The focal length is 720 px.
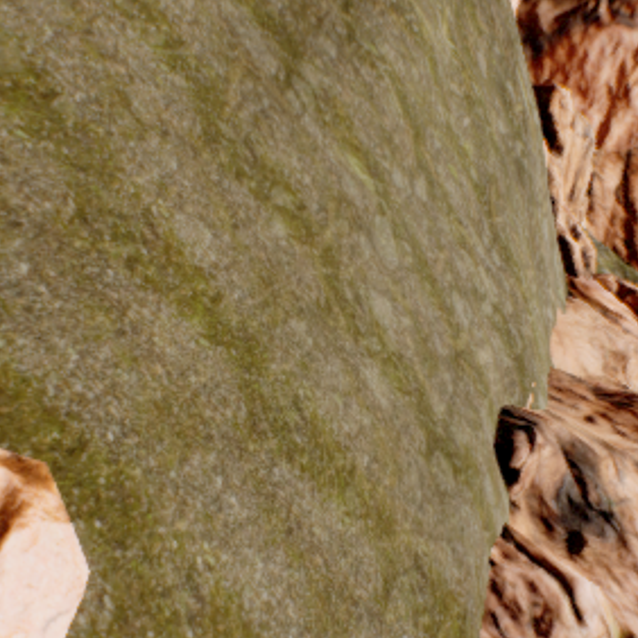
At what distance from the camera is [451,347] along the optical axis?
48.1 feet

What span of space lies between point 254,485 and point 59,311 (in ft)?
9.56

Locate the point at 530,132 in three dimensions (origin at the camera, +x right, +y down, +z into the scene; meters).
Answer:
(7.85, -6.73, 26.90)

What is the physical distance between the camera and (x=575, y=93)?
2085 inches

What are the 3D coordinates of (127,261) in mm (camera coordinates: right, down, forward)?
(-2183, -620, 8640)

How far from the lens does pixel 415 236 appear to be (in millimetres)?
15084

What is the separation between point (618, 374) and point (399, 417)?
63.2 feet

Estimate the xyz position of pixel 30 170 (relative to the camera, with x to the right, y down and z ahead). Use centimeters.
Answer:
(-311, -156, 829)

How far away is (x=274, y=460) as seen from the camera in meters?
8.97

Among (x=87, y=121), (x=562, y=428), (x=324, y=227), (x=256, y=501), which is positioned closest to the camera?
(x=256, y=501)

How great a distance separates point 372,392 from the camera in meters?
11.4

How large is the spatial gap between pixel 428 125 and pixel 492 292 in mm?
4378

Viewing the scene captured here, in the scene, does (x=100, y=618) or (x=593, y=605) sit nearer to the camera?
(x=100, y=618)

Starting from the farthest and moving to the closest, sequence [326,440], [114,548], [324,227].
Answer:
1. [324,227]
2. [326,440]
3. [114,548]

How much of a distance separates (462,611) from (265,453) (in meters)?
4.38

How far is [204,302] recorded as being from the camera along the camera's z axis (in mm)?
9318

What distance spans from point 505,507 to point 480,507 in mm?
2098

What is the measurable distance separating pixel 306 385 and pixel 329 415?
0.55m

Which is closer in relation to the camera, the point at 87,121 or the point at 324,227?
the point at 87,121

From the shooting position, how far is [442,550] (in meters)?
11.0

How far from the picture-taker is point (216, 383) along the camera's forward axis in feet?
28.8

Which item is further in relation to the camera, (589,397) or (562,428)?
(589,397)

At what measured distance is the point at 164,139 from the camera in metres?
10.2
